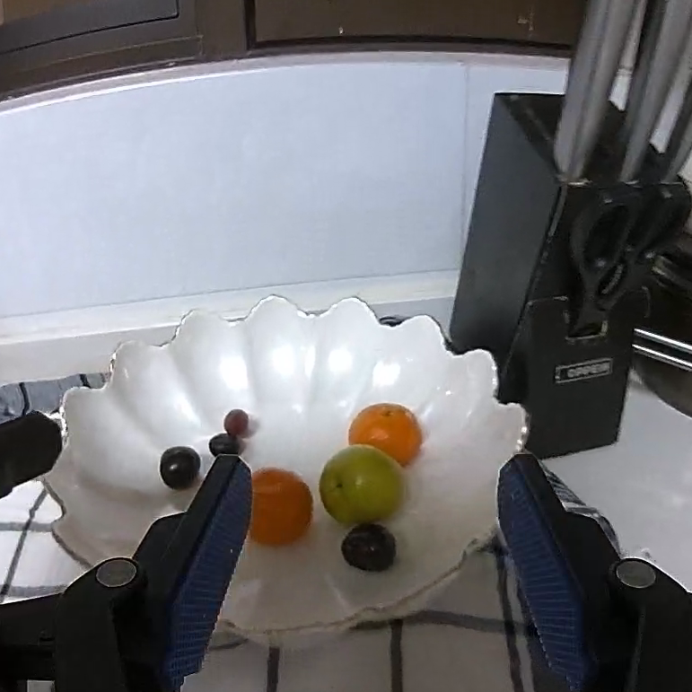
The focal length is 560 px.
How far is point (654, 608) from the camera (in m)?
0.07
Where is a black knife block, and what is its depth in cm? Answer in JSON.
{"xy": [519, 287], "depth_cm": 32.5}
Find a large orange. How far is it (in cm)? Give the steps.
Location: (389, 429)
Endpoints: (356, 416), (421, 443)
Size in pixels = sqrt((421 - 356)**2 + (443 - 416)**2) = 70 px
True size ~ 4.5 cm
Depth = focal length * true size / size in pixels = 560 * 4.5 / 70 = 36.0 cm
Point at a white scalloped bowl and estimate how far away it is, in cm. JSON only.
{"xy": [300, 372], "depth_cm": 42.1}
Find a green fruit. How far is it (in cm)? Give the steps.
Location: (359, 486)
Endpoints: (318, 491), (403, 476)
Size in pixels = sqrt((403 - 318)**2 + (491 - 476)**2) = 86 px
True size ~ 4.9 cm
Depth = focal length * true size / size in pixels = 560 * 4.9 / 86 = 31.9 cm
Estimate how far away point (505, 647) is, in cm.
24.2
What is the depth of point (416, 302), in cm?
49.4
